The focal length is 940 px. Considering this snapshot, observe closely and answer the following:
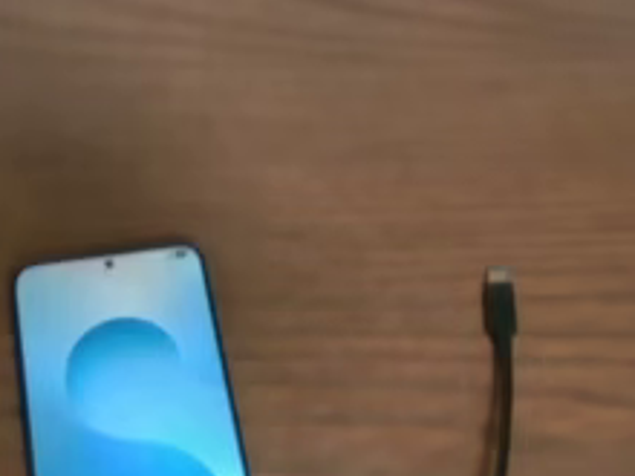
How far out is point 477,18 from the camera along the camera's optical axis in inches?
18.94

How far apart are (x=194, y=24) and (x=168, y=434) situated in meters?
0.195

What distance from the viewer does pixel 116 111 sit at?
406 mm

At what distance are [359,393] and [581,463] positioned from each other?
92 millimetres

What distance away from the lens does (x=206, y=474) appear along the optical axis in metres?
0.338

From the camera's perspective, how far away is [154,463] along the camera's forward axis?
1.103 feet

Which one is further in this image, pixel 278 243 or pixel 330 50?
pixel 330 50

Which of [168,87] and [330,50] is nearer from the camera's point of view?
[168,87]

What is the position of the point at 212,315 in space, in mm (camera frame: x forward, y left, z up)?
(365, 41, -29)

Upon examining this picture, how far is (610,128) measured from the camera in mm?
467

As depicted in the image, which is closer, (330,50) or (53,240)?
(53,240)

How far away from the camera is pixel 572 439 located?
388 mm

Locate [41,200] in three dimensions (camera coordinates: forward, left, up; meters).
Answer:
(0.379, 0.113, 0.016)

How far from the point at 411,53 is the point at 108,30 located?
0.483 ft

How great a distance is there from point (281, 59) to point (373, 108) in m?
0.049

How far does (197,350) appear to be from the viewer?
35.8 centimetres

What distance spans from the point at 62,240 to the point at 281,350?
98 mm

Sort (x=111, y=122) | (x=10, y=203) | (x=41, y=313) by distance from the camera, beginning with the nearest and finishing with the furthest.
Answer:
1. (x=41, y=313)
2. (x=10, y=203)
3. (x=111, y=122)

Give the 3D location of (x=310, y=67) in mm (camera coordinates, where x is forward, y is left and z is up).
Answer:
(441, 4, 81)

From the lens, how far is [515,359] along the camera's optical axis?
39.8 cm

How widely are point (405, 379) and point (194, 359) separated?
0.281 ft

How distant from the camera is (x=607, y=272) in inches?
16.87

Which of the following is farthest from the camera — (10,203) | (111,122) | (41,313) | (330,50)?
(330,50)
